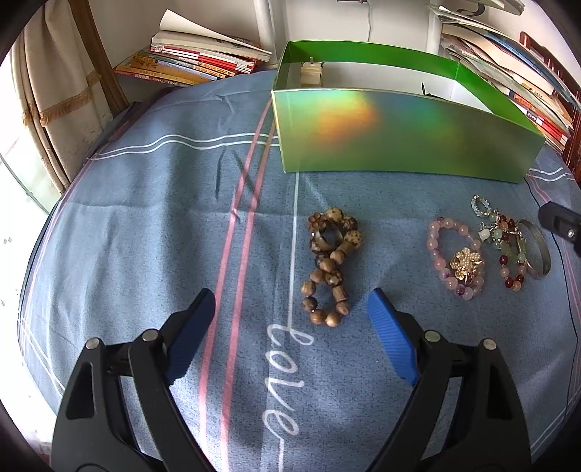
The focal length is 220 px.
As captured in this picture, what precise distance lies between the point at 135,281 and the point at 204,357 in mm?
84

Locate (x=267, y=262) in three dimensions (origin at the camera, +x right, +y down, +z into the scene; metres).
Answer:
(-0.014, 0.020, 0.139)

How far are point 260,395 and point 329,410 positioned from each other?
0.125 ft

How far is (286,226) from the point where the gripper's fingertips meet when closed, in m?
0.044

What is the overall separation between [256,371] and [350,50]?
36.1 centimetres

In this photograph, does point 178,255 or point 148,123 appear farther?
point 148,123

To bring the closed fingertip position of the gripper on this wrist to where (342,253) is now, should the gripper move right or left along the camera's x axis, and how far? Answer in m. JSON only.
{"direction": "right", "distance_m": 0.030}

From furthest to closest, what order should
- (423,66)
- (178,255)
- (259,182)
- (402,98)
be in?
1. (423,66)
2. (259,182)
3. (178,255)
4. (402,98)

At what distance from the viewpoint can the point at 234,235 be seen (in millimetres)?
152

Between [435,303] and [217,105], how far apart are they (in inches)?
13.41

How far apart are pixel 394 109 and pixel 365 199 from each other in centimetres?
6.9

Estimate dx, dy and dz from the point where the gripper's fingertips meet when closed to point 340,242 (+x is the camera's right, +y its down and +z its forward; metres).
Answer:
(0.031, -0.027, 0.004)

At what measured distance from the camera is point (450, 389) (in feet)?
0.261

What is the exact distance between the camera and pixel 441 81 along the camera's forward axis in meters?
0.233

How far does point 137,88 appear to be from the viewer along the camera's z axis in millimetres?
332

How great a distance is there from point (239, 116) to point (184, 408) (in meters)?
0.288

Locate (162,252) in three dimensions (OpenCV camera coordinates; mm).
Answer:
(-96, 16, 149)

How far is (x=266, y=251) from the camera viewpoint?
0.468 feet

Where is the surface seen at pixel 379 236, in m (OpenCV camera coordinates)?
(0.059, 0.004, 0.140)

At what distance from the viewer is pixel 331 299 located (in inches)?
4.77

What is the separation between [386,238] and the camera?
13.9 centimetres

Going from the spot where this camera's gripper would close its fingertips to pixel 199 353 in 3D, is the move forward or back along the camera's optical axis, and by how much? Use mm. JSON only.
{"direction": "back", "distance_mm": 22}

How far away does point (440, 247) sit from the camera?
130mm

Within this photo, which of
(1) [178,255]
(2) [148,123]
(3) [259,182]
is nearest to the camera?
(1) [178,255]

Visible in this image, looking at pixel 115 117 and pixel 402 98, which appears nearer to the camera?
pixel 402 98

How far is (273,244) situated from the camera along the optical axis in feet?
0.477
